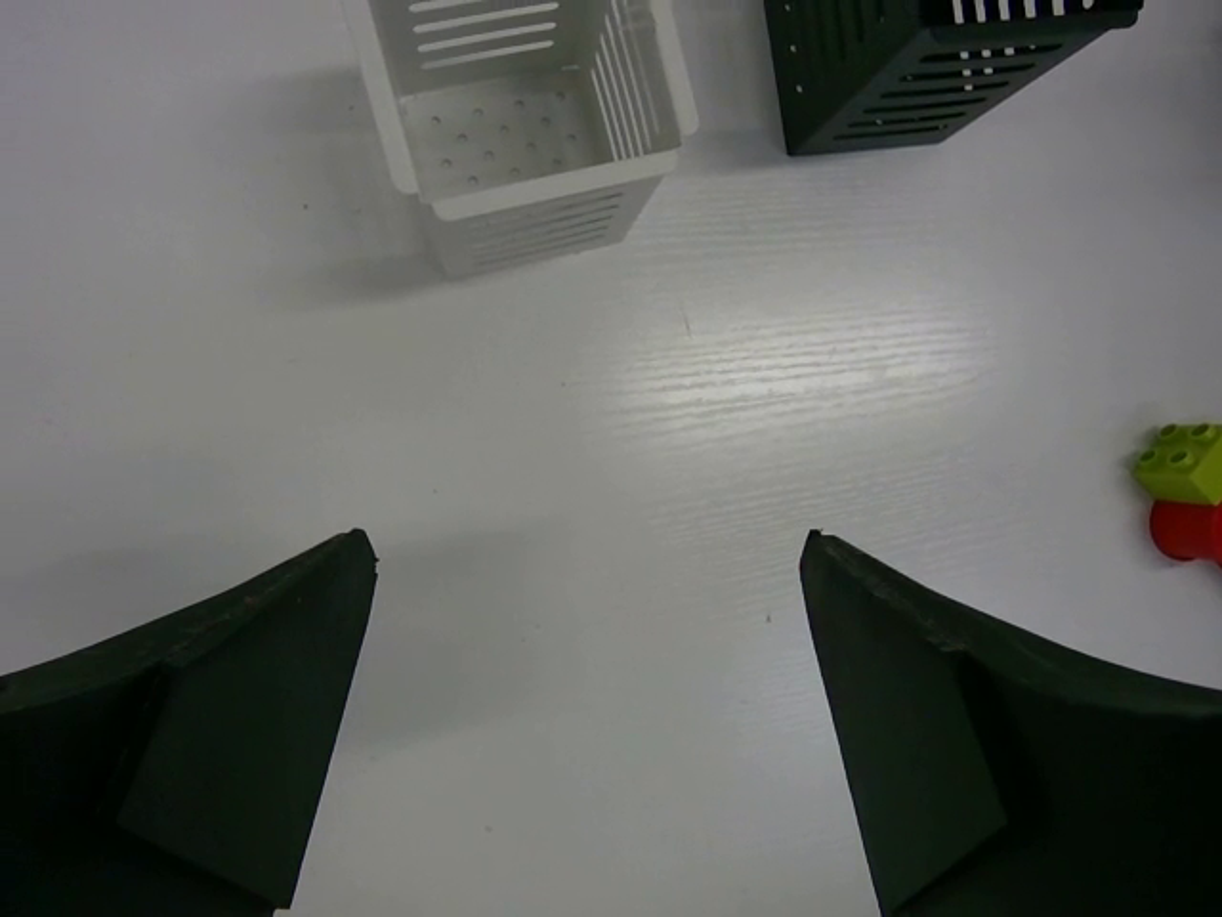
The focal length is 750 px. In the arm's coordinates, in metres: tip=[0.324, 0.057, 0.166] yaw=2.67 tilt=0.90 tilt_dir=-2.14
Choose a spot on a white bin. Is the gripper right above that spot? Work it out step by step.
White bin: pixel (531, 119)
Going straight down, the gripper lands at: (553, 513)
Error right in the image ≈ -0.008 m
Error up in the image ≈ 0.159 m
Image right, in the arm's axes = (cos(yaw), sin(yaw)) = (cos(2.67), sin(2.67)) = (-0.891, 0.454)
Image up, in the arm's axes = (-sin(yaw), cos(yaw)) = (-0.454, -0.891)
Move = error right · image right + error up · image up = -0.008 · (-0.891, 0.454) + 0.159 · (-0.454, -0.891) = (-0.065, -0.145) m
New position = tip + move = (0.324, 0.057) + (-0.065, -0.145) = (0.259, -0.088) m
Distance to move = √((-0.065)² + (-0.145)²) = 0.159 m
Lined up (within 0.02 m)? 0.159 ≥ 0.02, so no
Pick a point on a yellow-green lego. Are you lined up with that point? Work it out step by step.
Yellow-green lego: pixel (1177, 469)
Going straight down, the gripper lands at: (553, 513)
Error right in the image ≈ 0.275 m
Error up in the image ≈ 0.015 m
Image right, in the arm's axes = (cos(yaw), sin(yaw)) = (cos(2.67), sin(2.67)) = (-0.891, 0.454)
Image up, in the arm's axes = (-sin(yaw), cos(yaw)) = (-0.454, -0.891)
Move = error right · image right + error up · image up = 0.275 · (-0.891, 0.454) + 0.015 · (-0.454, -0.891) = (-0.252, 0.111) m
New position = tip + move = (0.324, 0.057) + (-0.252, 0.111) = (0.072, 0.168) m
Distance to move = √((-0.252)² + 0.111²) = 0.275 m
Lined up (within 0.02 m)? 0.275 ≥ 0.02, so no
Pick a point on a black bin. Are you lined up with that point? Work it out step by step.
Black bin: pixel (875, 75)
Going straight down, the gripper lands at: (553, 513)
Error right in the image ≈ 0.103 m
Error up in the image ≈ 0.146 m
Image right, in the arm's axes = (cos(yaw), sin(yaw)) = (cos(2.67), sin(2.67)) = (-0.891, 0.454)
Image up, in the arm's axes = (-sin(yaw), cos(yaw)) = (-0.454, -0.891)
Move = error right · image right + error up · image up = 0.103 · (-0.891, 0.454) + 0.146 · (-0.454, -0.891) = (-0.158, -0.083) m
New position = tip + move = (0.324, 0.057) + (-0.158, -0.083) = (0.166, -0.026) m
Distance to move = √((-0.158)² + (-0.083)²) = 0.178 m
Lined up (within 0.02 m)? 0.178 ≥ 0.02, so no
